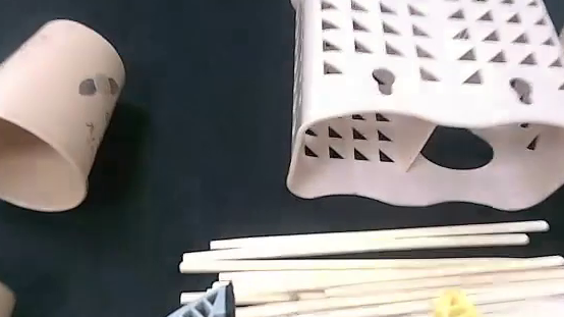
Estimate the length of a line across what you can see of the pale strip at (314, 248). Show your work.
Actual size ≈ 19.3 cm
Endpoints: (183, 256), (528, 237)
Apparent size = √((528 − 183)² + (256 − 237)²) = 346 px
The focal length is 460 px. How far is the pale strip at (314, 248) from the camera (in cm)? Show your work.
Depth = focal length × actual size / apparent size = 460 × 19.3 / 346 = 25.7 cm
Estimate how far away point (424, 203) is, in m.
0.270
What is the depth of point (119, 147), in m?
0.282
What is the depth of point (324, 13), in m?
0.228
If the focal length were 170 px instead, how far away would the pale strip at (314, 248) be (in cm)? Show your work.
Depth = focal length × actual size / apparent size = 170 × 19.3 / 346 = 9.5 cm
